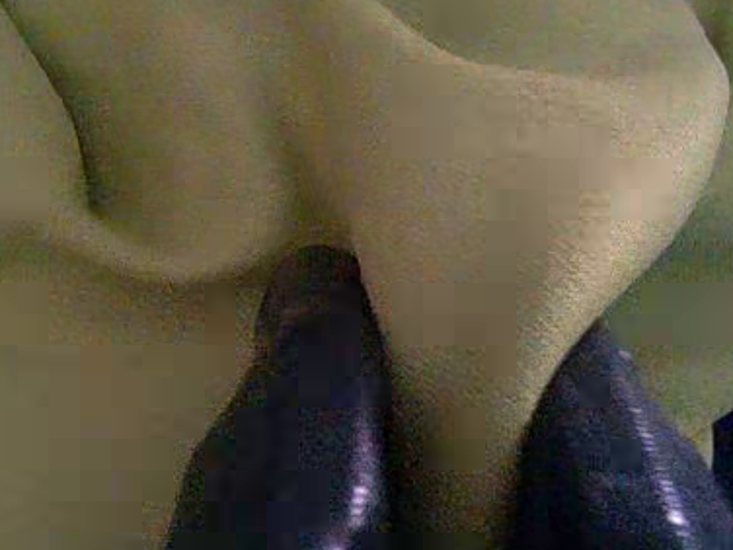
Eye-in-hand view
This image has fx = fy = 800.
> Find the depth of the point at <484, 6>.
A. 0.049 metres
B. 0.384 metres
C. 0.097 metres
D. 0.193 metres
C. 0.097 metres
> Distance of the point at <461, 233> from the lens?
A. 0.068 metres
B. 0.016 metres
C. 0.026 metres
D. 0.042 metres
A. 0.068 metres
> how far between the point at <461, 233> and the point at <418, 506>
A. 0.024 metres
B. 0.013 metres
A. 0.024 metres
> Tell me the distance from the viewpoint to the point at <270, 38>.
A. 0.095 metres
B. 0.197 metres
C. 0.137 metres
A. 0.095 metres
> Could you work out the distance between the point at <402, 309> and the point at <307, 22>?
A. 0.041 metres
B. 0.083 metres
A. 0.041 metres
> What's the distance between the point at <501, 416> and the point at <270, 38>?
A. 0.100 metres
B. 0.178 metres
C. 0.056 metres
C. 0.056 metres
> I want to know how far the point at <501, 416> is from the camera.
A. 0.064 metres
B. 0.096 metres
C. 0.043 metres
A. 0.064 metres
> How far away from the viewer does the point at <307, 22> sit?
A. 0.063 metres
B. 0.133 metres
C. 0.092 metres
C. 0.092 metres
